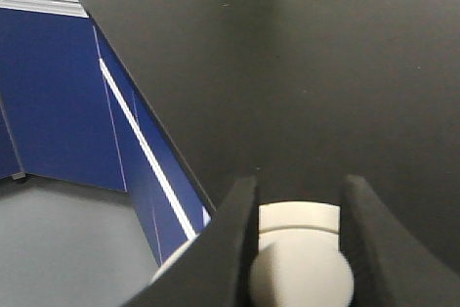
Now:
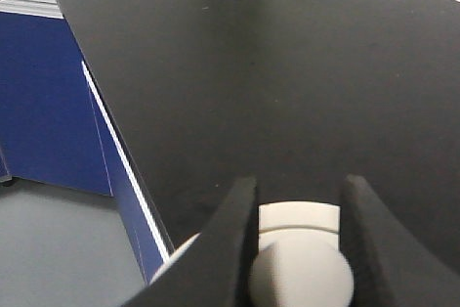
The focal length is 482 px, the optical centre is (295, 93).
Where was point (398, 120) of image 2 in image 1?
[423, 108]
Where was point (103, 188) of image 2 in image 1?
[118, 184]
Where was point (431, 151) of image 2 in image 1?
[456, 136]
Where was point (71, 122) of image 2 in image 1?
[89, 118]
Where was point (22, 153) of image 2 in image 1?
[39, 149]
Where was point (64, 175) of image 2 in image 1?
[80, 171]
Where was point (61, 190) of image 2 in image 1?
[75, 186]
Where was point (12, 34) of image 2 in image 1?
[32, 32]
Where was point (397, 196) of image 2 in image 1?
[428, 176]
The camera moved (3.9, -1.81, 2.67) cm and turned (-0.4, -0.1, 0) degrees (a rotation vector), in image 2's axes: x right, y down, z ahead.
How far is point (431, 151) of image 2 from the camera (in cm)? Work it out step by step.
In image 1: (456, 136)
Lens distortion: small
Corrected for the turn = (456, 136) rotated by (0.4, 0.1, 0) degrees = (457, 133)
Disparity in x = 457 - 431 = 26 px
Pixels from centre = 457 - 295 = 162 px
Depth = (focal length * move right - pixels from centre * move ahead) / disparity = (482 * 3.9 - 162 * 2.67) / 26 = (1879.8 - 432.54) / 26 = 1447.26 / 26 = 55.7 cm
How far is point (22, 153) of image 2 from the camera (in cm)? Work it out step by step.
In image 1: (39, 149)
Lens distortion: small
Corrected for the turn = (39, 149) rotated by (0.4, 0.1, 0) degrees = (40, 146)
Disparity in x = 40 - 22 = 18 px
Pixels from centre = 40 - 295 = -255 px
Depth = (focal length * move right - pixels from centre * move ahead) / disparity = (482 * 3.9 - (-255) * 2.67) / 18 = (1879.8 - (-680.85)) / 18 = 2560.65 / 18 = 142.3 cm
